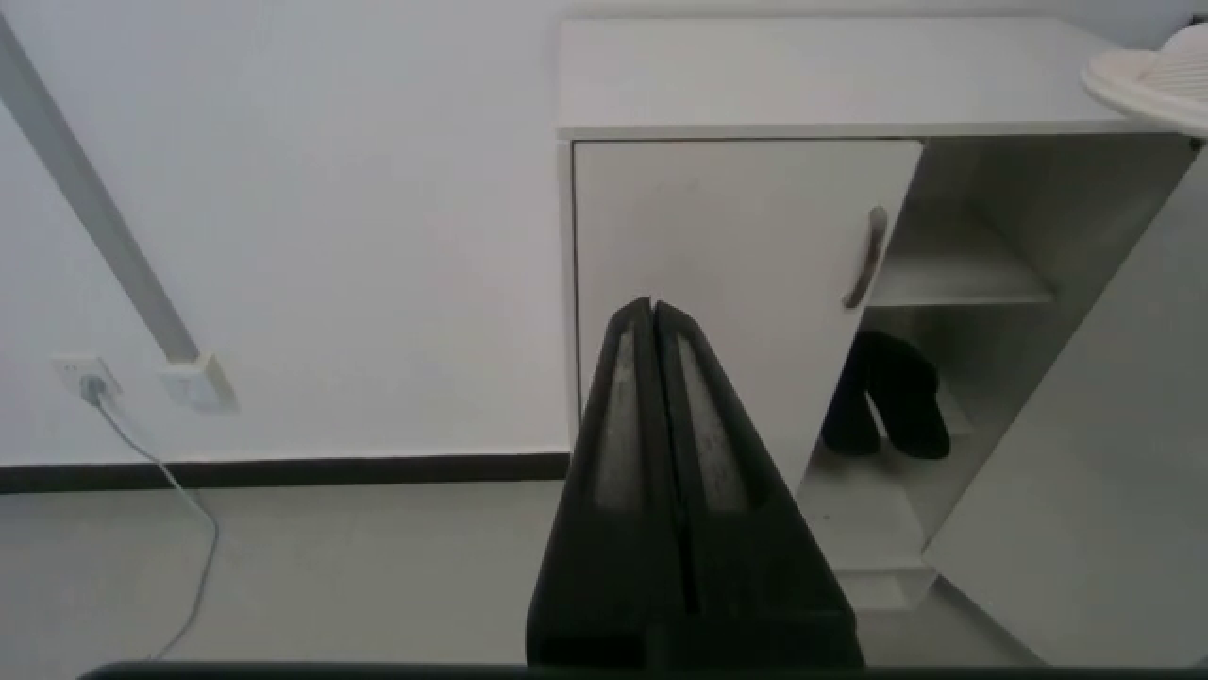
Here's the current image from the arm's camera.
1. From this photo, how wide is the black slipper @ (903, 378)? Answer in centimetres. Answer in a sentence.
A gripper closing on the black slipper @ (903, 378) needs an opening of about 7.6 cm.
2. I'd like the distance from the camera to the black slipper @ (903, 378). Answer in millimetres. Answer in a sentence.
From the viewpoint of this photo, the black slipper @ (903, 378) is 734 mm away.
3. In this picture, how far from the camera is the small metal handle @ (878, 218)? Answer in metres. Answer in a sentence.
The z-distance from the camera to the small metal handle @ (878, 218) is 0.422 m.
